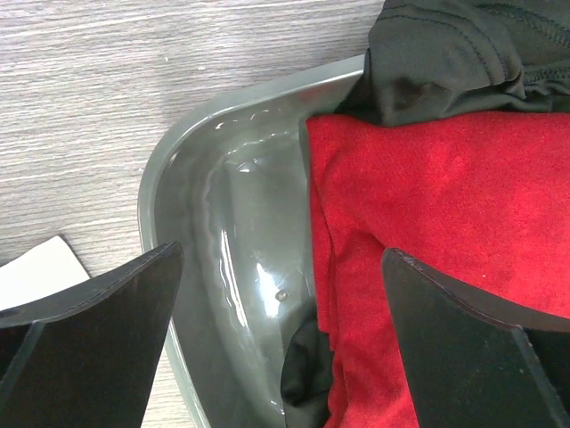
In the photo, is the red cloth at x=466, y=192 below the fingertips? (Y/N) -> N.
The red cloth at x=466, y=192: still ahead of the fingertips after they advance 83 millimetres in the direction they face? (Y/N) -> N.
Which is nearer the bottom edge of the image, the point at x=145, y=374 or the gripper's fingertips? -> The point at x=145, y=374.
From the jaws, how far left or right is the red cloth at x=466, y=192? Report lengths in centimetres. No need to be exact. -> Right 10 centimetres.
